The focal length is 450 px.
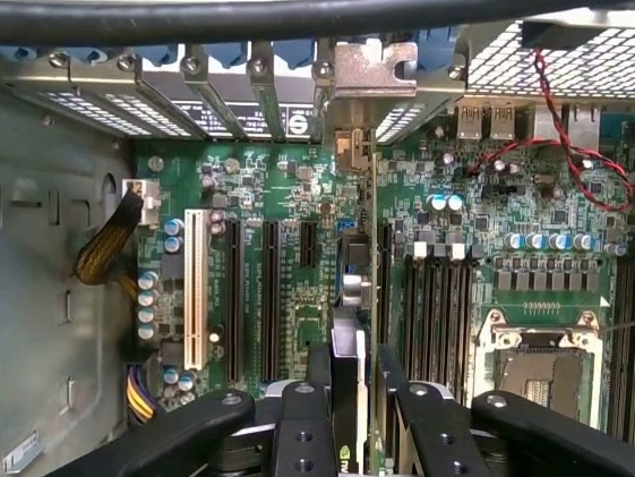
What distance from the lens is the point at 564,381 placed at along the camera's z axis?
257mm

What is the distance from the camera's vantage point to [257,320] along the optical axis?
9.84 inches

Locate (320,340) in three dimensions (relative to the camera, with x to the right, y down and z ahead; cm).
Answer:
(0.2, 5.8, 25.1)

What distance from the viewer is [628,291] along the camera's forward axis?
256mm

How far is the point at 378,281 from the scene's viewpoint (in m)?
0.25

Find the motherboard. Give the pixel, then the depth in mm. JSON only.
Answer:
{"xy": [294, 220], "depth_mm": 250}

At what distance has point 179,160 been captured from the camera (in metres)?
0.25

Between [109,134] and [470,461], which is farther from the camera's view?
[109,134]

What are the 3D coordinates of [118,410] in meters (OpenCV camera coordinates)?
(-0.109, 0.094, 0.241)

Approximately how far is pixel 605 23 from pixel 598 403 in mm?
239

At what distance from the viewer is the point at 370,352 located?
0.490ft

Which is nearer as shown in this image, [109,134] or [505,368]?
[109,134]

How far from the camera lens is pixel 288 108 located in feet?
0.58

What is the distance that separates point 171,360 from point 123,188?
0.10m

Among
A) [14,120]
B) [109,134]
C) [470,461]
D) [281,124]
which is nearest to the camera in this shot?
[470,461]

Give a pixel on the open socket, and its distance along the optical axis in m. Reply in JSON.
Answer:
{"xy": [538, 375], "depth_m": 0.256}

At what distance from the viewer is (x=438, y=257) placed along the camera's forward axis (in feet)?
0.78

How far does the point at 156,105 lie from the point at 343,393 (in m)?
0.12

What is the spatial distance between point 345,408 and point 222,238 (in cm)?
13.6

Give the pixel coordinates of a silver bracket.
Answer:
(370, 77)

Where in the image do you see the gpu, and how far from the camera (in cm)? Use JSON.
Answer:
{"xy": [348, 330], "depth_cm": 15.0}
